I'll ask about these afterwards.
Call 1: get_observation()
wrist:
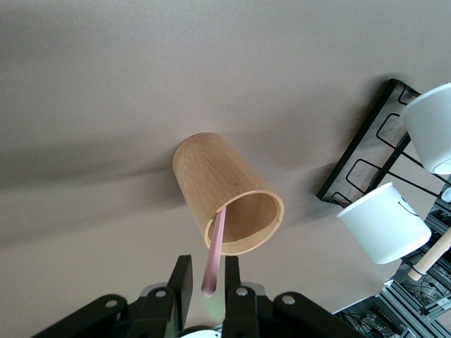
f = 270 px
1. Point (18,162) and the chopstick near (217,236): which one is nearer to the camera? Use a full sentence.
Looking at point (18,162) and the chopstick near (217,236), what sits nearer the lens is the chopstick near (217,236).
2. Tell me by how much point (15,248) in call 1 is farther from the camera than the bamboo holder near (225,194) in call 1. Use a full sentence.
The additional distance from the camera to point (15,248) in call 1, beyond the bamboo holder near (225,194) in call 1, is 7.7 cm.
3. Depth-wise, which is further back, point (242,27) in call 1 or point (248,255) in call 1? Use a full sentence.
Depth comparison of point (242,27) in call 1 and point (248,255) in call 1: the farther is point (248,255) in call 1.
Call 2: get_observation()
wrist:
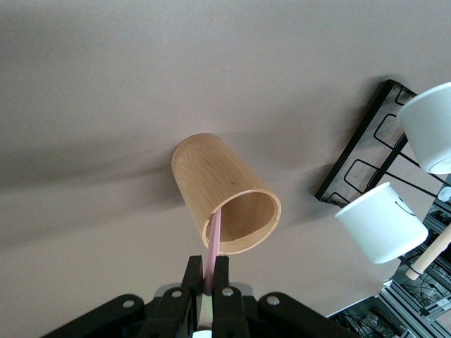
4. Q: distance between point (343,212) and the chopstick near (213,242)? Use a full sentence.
Measured point to point, point (343,212) and the chopstick near (213,242) are 26.9 cm apart.
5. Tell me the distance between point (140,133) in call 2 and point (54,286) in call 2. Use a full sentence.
The straight-line distance between point (140,133) in call 2 and point (54,286) in call 2 is 25.0 cm.
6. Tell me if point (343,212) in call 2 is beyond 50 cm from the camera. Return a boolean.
false
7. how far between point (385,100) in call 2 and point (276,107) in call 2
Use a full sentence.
Point (385,100) in call 2 and point (276,107) in call 2 are 19.4 cm apart.
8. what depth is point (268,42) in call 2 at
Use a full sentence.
The camera sees point (268,42) in call 2 at a depth of 30.9 cm.
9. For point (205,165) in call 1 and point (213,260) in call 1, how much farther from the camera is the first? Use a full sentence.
The extra depth of point (205,165) in call 1 over point (213,260) in call 1 is 11.0 cm.
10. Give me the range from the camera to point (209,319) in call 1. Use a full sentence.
The camera sees point (209,319) in call 1 at a depth of 56.4 cm.
